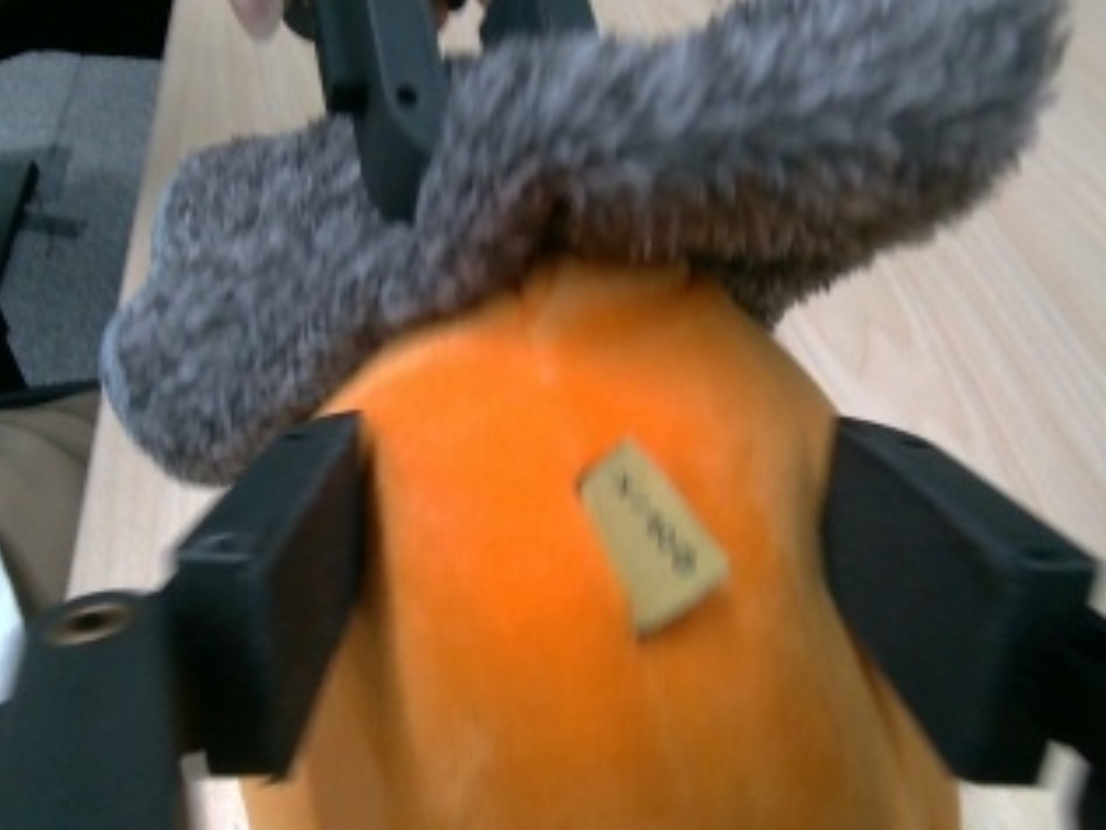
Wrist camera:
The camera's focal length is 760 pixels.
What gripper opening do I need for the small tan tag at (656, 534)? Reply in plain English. A gripper closing on the small tan tag at (656, 534) needs an opening of about 0.011m.
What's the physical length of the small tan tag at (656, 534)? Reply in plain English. Measured along its longest side, the small tan tag at (656, 534) is about 0.020m.
